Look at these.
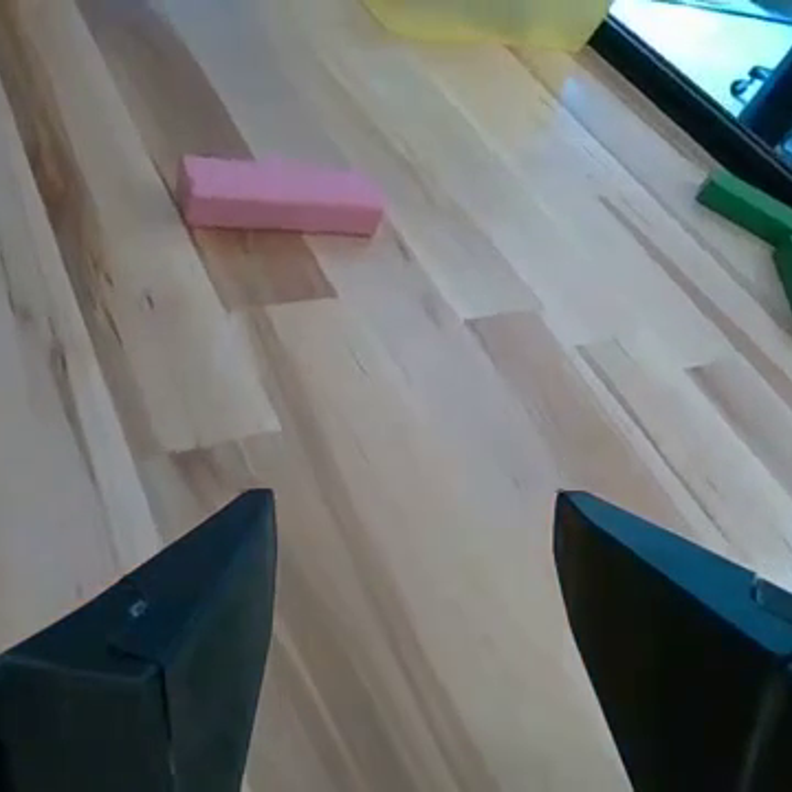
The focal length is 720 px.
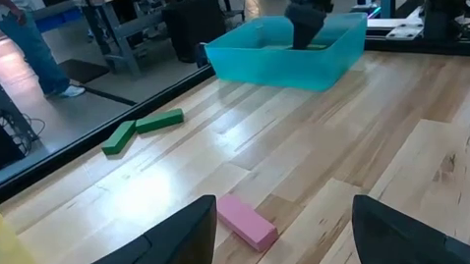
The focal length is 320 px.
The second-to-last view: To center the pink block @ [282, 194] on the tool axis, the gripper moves 41 mm to the left and 33 mm up.
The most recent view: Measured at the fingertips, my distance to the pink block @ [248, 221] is 187 mm.
